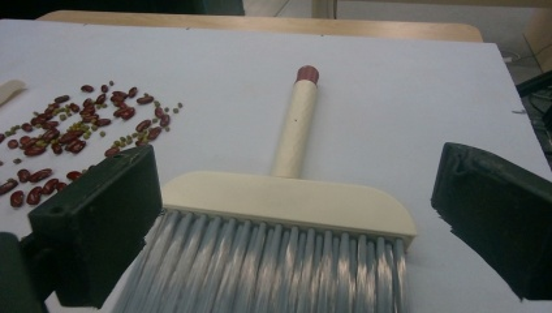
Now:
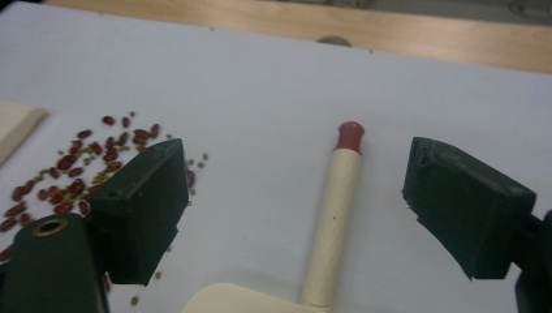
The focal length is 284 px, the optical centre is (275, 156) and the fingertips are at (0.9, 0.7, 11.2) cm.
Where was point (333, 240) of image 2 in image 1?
[295, 134]
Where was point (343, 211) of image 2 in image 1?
[303, 116]
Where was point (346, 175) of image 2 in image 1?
[305, 95]
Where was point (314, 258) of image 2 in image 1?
[280, 149]
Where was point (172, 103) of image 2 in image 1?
[149, 74]
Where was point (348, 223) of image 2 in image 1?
[309, 126]
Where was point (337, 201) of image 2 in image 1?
[297, 110]
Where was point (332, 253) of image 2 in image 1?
[295, 143]
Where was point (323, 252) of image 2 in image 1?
[287, 142]
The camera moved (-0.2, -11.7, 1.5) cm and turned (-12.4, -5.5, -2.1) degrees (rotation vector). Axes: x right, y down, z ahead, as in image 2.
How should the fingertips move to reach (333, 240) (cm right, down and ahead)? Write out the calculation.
Same point in image 1: (295, 134)
Lens distortion: small
Without the rotation = (295, 134) rotated by (12.4, 5.5, 2.1) degrees = (326, 71)
Shift in y = 71 - 240 = -169 px
Pixels from centre = 71 - 156 = -85 px
Depth = (focal length · move down - pixels from centre · move ahead) / shift = (284 · (-11.7) - (-85) · 1.5) / (-169) = (-3322.8 - (-127.5)) / (-169) = -3195.3 / (-169) = 18.9 cm
Right of the camera = (x - centre x) · depth / focal length = (333 - 275) · 18.9 / 284 = 3.9 cm
Down from the camera = (y - centre y) · depth / focal length = (240 - 156) · 18.9 / 284 = 5.6 cm
From the fingertips = (right, down, depth) - fingertips = (3.9, 5.6, 18.9) - (0.9, 0.7, 11.2) = (3.0, 4.9, 7.7) cm
Between the fingers? no
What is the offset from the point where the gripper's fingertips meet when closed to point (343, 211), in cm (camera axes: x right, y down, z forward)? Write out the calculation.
Same point in image 1: (303, 116)
Lens distortion: small
Without the rotation = (303, 116) rotated by (12.4, 5.5, 2.1) degrees = (336, 51)
Shift in y = 51 - 211 = -160 px
Pixels from centre = 51 - 156 = -105 px
Depth = (focal length · move down - pixels from centre · move ahead) / shift = (284 · (-11.7) - (-105) · 1.5) / (-160) = (-3322.8 - (-157.5)) / (-160) = -3165.3 / (-160) = 19.8 cm
Right of the camera = (x - centre x) · depth / focal length = (343 - 275) · 19.8 / 284 = 4.7 cm
Down from the camera = (y - centre y) · depth / focal length = (211 - 156) · 19.8 / 284 = 3.8 cm
From the fingertips = (right, down, depth) - fingertips = (4.7, 3.8, 19.8) - (0.9, 0.7, 11.2) = (3.8, 3.1, 8.6) cm
Between the fingers? no
